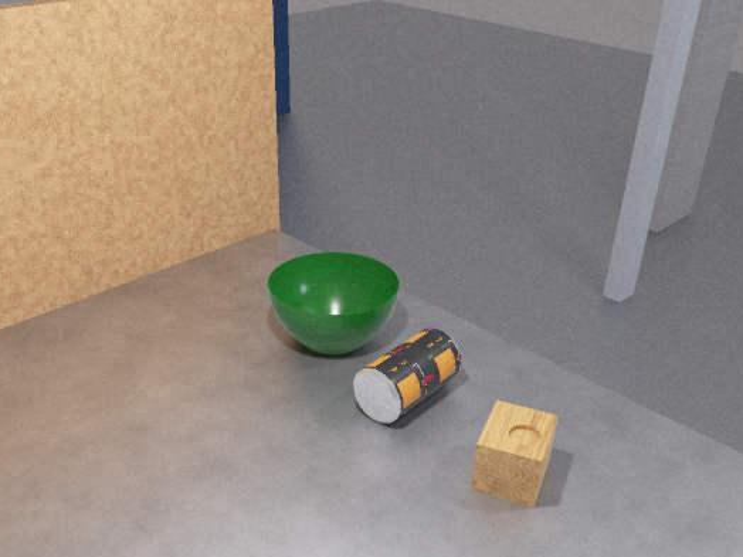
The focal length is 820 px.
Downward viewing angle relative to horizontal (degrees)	28
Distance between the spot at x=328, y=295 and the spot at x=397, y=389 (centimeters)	26
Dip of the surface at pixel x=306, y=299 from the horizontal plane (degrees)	55
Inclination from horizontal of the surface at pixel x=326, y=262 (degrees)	82
